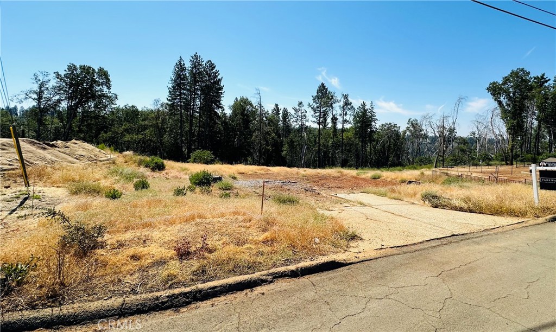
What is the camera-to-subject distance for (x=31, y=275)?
2.91m

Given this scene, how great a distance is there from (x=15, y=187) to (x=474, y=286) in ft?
42.7

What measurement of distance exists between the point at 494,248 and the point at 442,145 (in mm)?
48514

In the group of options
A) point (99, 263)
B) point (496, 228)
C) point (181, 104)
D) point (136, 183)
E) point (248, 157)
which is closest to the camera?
point (99, 263)

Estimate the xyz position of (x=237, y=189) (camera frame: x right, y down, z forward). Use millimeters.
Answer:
(-2070, 1193, 12445)

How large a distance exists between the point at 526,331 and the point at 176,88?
53.4 m

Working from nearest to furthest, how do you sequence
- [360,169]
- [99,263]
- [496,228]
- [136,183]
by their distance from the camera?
[99,263], [496,228], [136,183], [360,169]

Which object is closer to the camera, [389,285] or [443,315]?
[443,315]

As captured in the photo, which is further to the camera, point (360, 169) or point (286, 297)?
point (360, 169)

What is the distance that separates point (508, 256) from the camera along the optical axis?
4.72 meters

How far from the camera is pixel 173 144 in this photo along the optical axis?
50.1 meters

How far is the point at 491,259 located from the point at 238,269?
4.60 meters

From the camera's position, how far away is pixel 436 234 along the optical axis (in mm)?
5949

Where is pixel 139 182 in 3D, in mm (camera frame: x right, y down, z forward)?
(-5795, 694, 10336)

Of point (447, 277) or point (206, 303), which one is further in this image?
point (447, 277)

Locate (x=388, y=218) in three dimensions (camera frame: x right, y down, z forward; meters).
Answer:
(3.43, 1.63, 7.65)

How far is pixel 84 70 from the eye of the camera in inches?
1702

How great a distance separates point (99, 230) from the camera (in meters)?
4.16

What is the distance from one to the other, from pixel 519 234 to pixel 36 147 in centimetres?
2090

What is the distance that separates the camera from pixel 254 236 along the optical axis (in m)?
4.75

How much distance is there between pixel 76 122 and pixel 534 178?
63.0 meters

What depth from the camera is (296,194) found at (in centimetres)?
1277

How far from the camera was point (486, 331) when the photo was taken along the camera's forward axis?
261 cm
